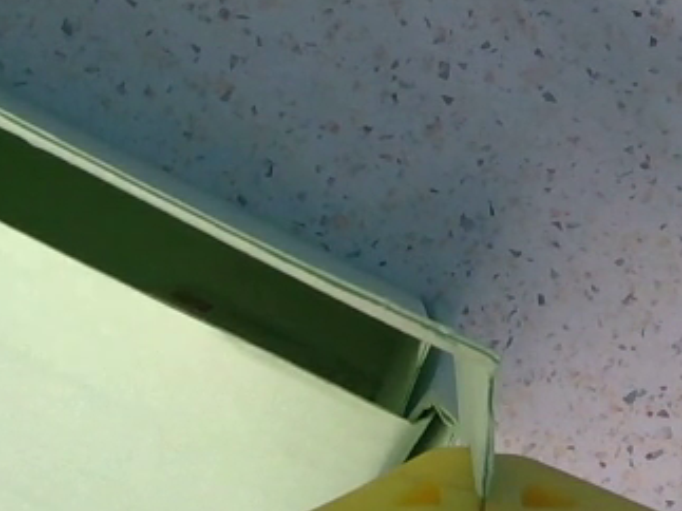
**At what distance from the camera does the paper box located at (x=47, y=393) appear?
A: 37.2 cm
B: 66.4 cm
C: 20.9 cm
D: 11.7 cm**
D

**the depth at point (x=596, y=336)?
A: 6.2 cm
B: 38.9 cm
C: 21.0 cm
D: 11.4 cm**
C

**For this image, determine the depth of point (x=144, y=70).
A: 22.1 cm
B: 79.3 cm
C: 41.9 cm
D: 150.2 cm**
A

